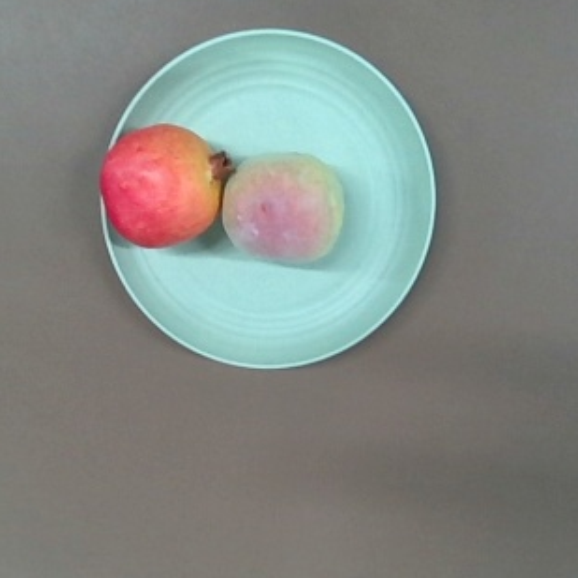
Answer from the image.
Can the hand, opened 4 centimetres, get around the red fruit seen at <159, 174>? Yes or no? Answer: no
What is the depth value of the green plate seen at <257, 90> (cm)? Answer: 49.0 centimetres
